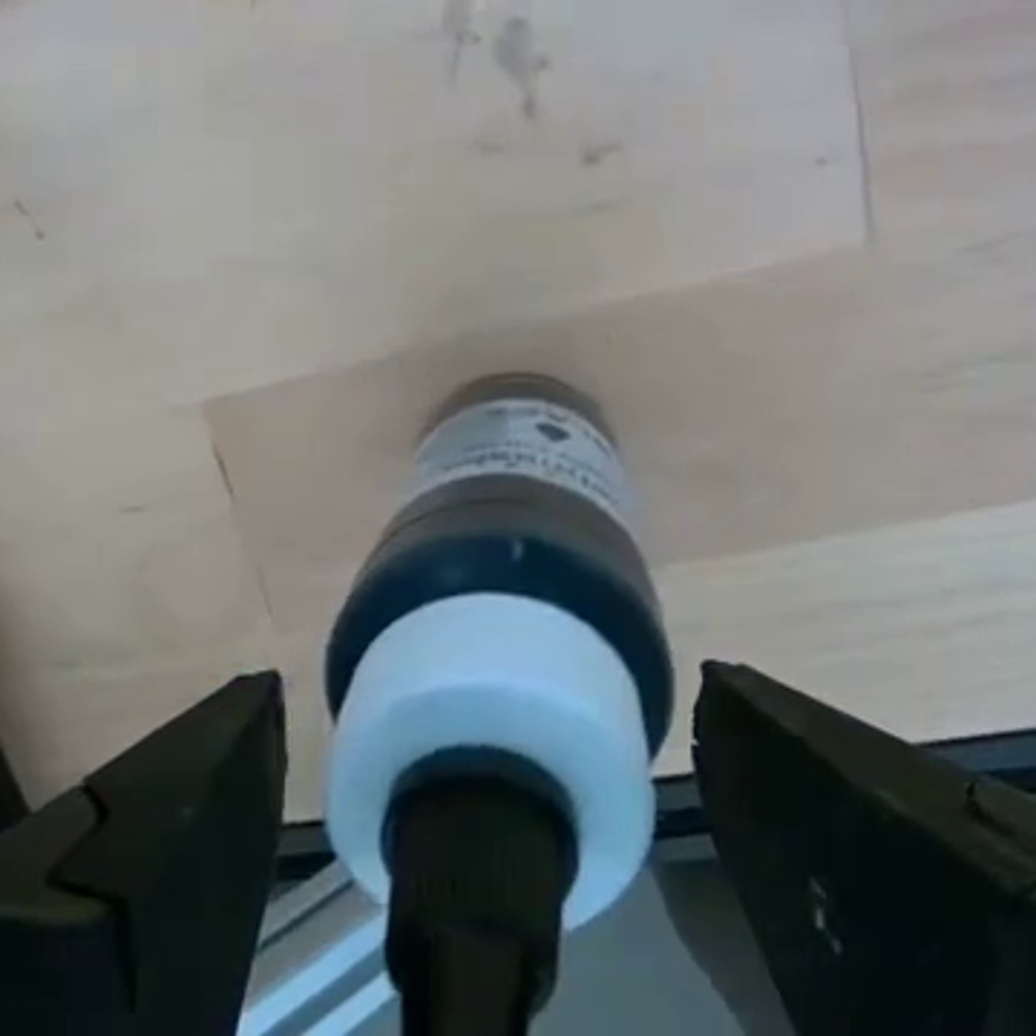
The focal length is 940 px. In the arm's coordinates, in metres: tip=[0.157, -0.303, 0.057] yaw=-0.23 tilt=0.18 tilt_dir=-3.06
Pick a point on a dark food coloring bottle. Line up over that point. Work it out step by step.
Dark food coloring bottle: at (502, 617)
Spot straight below the gripper: (482, 690)
Gap right in the image ≈ 0.003 m
Gap up in the image ≈ 0.017 m
Image right, in the arm's axes = (cos(yaw), sin(yaw)) = (cos(-0.23), sin(-0.23)) = (0.974, -0.228)
Image up, in the arm's axes = (-sin(yaw), cos(yaw)) = (0.228, 0.974)
Move = gap right · image right + gap up · image up = 0.003 · (0.974, -0.228) + 0.017 · (0.228, 0.974) = (0.007, 0.016) m
Target = tip + move = (0.157, -0.303) + (0.007, 0.016) = (0.164, -0.287) m
Distance to move = √(0.007² + 0.016²) = 0.017 m
Already lined up (within 0.02 m)? 0.017 < 0.02, so yes
